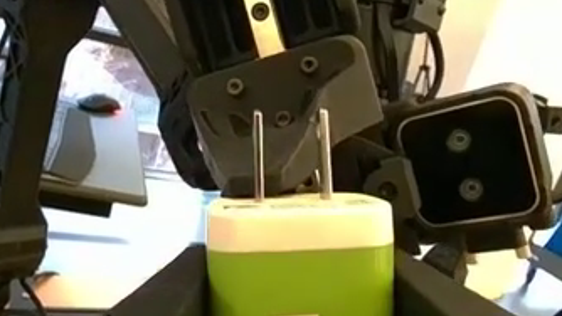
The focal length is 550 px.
Input: What's the camera depth reading for the surface at x=224, y=111? Tell me briefly.
Output: Approximately 176 mm.
Input: How far does the camera sit from the surface at x=389, y=131? Tell me briefly.
Output: Roughly 208 mm.
Input: When you look at this photo, can you tell me which of the two, the surface at x=359, y=217 or the surface at x=557, y=288, is positioned farther away from the camera that took it? Tell me briefly.
Output: The surface at x=557, y=288 is the farther one.
Input: Tell me the distance between the surface at x=224, y=111 and the surface at x=359, y=217. Tell me briefly.
Output: I get 95 mm.
Input: Between the surface at x=138, y=160 and the surface at x=354, y=9, which is further from where the shot was taken? Tell me briefly.
Output: The surface at x=138, y=160 is the farther one.
